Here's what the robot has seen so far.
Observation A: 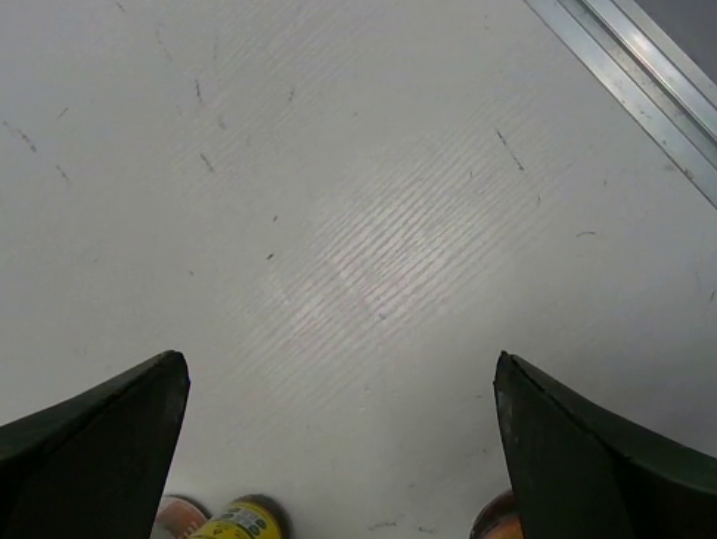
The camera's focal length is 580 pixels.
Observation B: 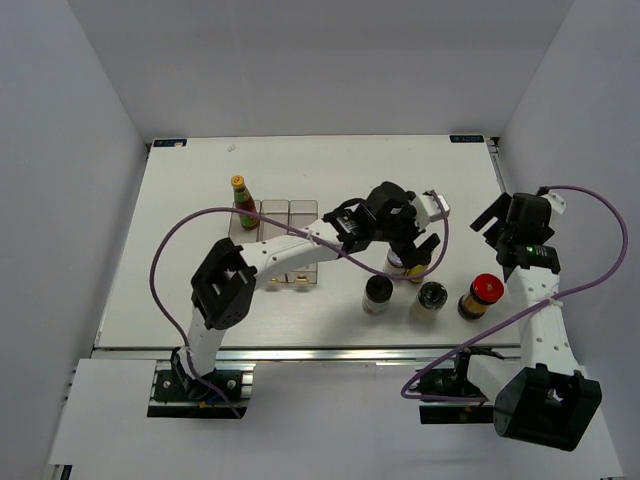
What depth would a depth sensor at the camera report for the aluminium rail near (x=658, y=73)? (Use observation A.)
11.9 inches
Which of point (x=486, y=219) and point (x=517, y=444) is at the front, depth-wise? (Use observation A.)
point (x=517, y=444)
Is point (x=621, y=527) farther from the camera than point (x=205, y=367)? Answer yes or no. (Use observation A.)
no
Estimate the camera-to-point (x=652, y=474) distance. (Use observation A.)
2.8 inches
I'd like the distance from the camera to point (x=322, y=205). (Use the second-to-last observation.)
12.9 inches
